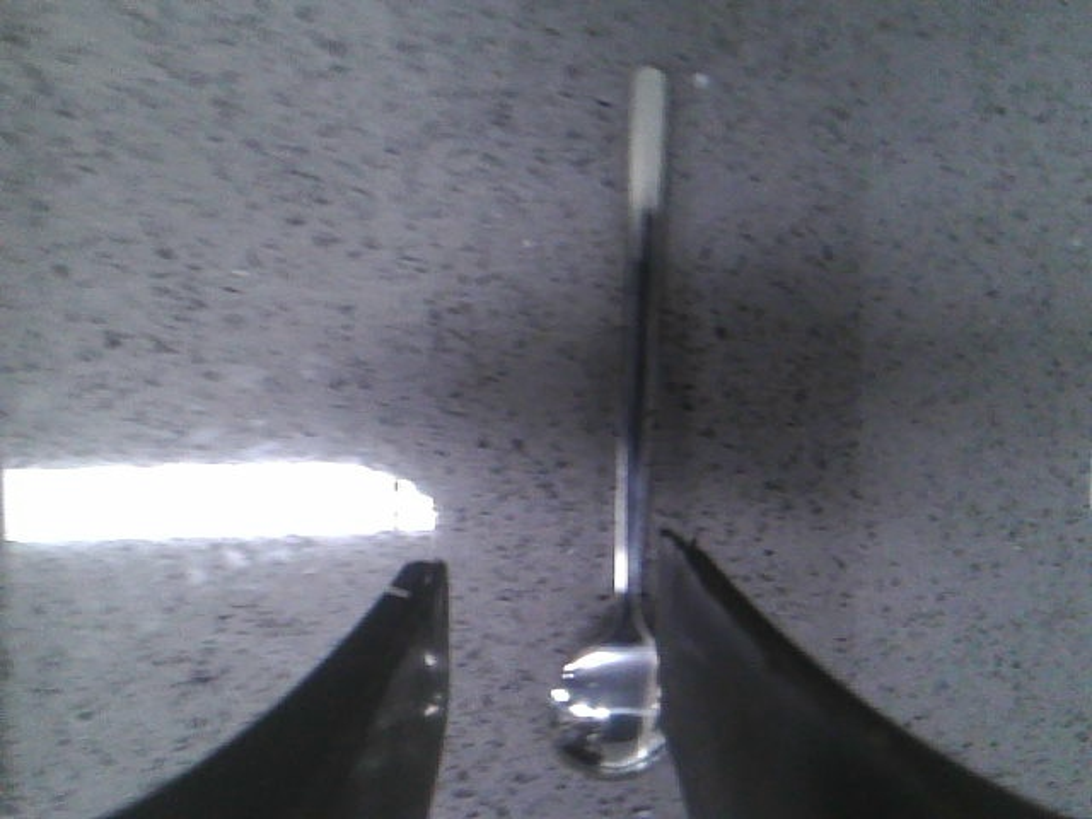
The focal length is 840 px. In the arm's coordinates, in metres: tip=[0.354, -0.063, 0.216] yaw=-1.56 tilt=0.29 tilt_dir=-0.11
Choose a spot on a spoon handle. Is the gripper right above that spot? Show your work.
Spoon handle: pixel (650, 84)
Going straight down, the gripper lands at: (543, 487)
Error right in the picture ≈ 0.029 m
Error up in the picture ≈ 0.101 m
Picture right, in the arm's axes = (cos(yaw), sin(yaw)) = (cos(-1.56), sin(-1.56)) = (0.011, -1.000)
Picture up, in the arm's axes = (-sin(yaw), cos(yaw)) = (1.000, 0.011)
Move = error right × picture right + error up × picture up = 0.029 × (0.011, -1.000) + 0.101 × (1.000, 0.011) = (0.101, -0.028) m
Goal = tip + move = (0.354, -0.063) + (0.101, -0.028) = (0.455, -0.091) m
Length of the move = √(0.101² + (-0.028)²) = 0.105 m
Lined up (within 0.02 m)? 0.105 ≥ 0.02, so no
